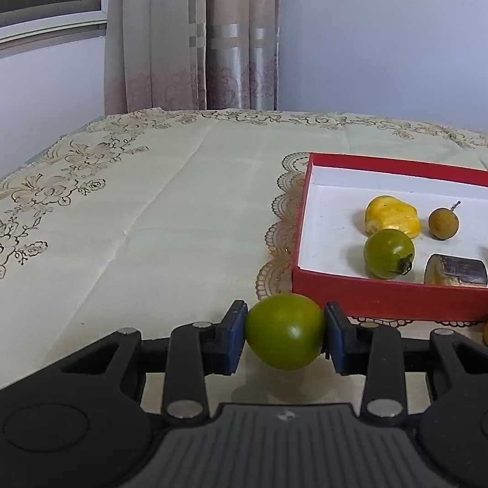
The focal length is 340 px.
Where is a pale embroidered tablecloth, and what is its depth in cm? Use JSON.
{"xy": [128, 221], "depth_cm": 28.4}
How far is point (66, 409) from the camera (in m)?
0.052
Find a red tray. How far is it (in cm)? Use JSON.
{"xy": [384, 300], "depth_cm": 19.0}
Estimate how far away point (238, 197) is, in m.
0.328
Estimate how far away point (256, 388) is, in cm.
15.9
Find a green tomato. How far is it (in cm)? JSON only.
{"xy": [284, 330], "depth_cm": 12.3}
